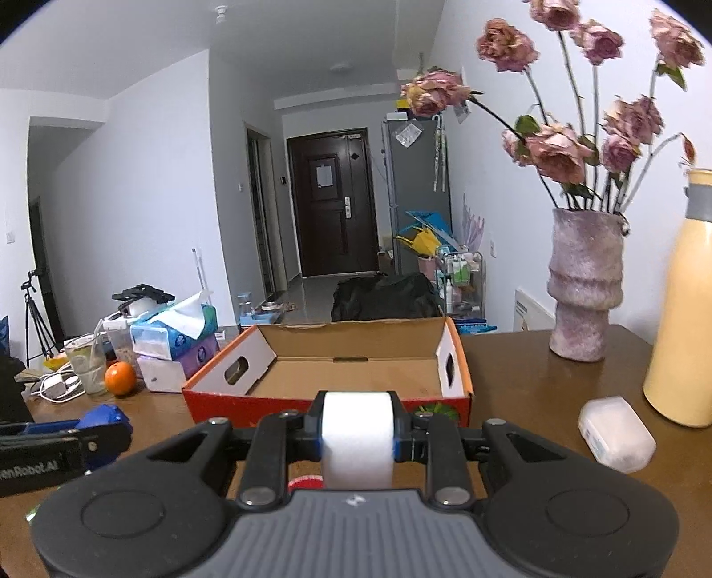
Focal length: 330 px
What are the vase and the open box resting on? They are resting on a brown tabletop.
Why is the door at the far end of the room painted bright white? It isn't; it's dark brown.
Compute the depth of the point at (616,434) in camera coordinates. (Unit: metres) Leave out the unit. 0.249
How far into the scene is the point at (357,438), counting from the camera? (Unit: metres) Leave out the unit. 0.100
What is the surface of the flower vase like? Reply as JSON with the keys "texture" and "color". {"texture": "rough and mottled, with ringed bulges", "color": "greyish purple"}
